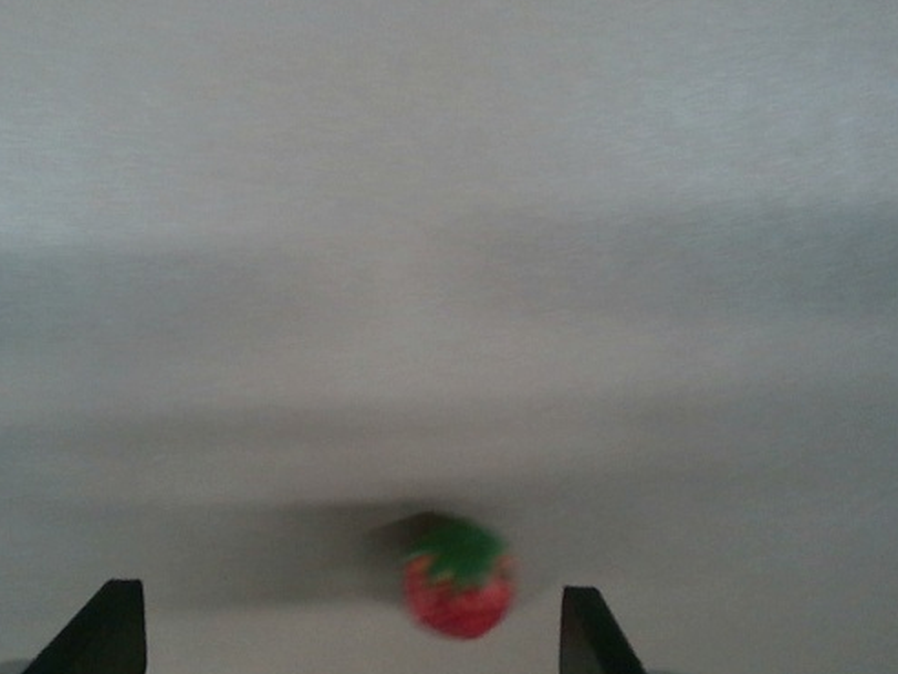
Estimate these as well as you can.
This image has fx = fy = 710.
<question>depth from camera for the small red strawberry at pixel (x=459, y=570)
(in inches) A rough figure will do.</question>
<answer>Somewhere near 7 in.</answer>
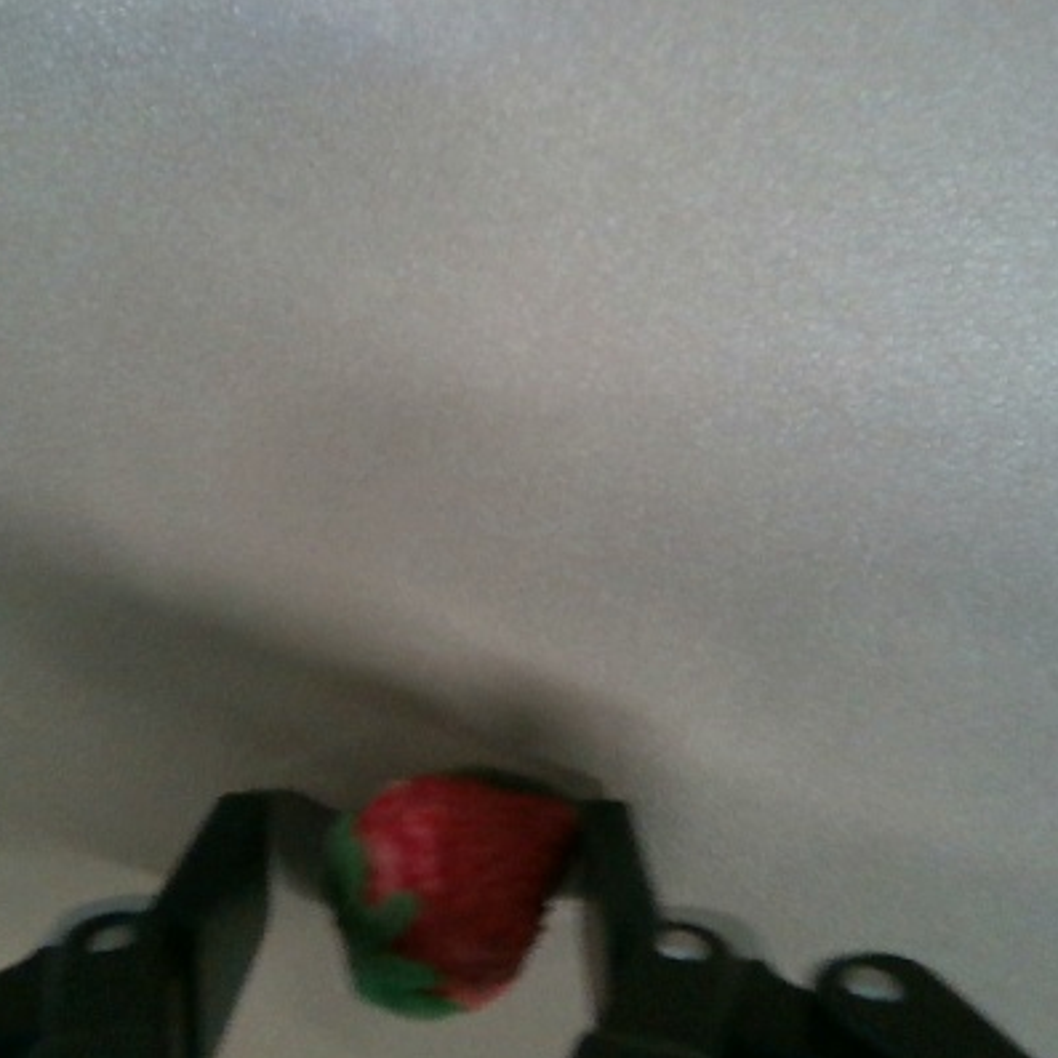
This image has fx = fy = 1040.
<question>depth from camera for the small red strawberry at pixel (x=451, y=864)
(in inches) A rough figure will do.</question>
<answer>Somewhere near 5 in.</answer>
